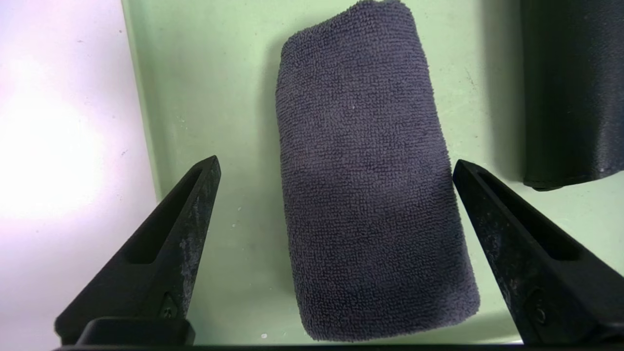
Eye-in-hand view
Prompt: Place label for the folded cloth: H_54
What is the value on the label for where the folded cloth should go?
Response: The label's value is H_54.

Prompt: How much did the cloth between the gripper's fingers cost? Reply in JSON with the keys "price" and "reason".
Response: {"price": null, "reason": "The photo can't show what the cloth cost."}

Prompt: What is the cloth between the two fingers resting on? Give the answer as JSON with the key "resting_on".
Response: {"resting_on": "a pale green tray"}

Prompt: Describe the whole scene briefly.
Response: A folded dark grey cloth lies on a pale green surface like a tray, between two black gripper fingers. Another dark item is partly in view at the upper right. A bright whitish surface shows along the left side.

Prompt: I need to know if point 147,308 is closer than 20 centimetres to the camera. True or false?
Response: true

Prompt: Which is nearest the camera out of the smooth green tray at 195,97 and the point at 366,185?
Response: The point at 366,185 is closer to the camera.

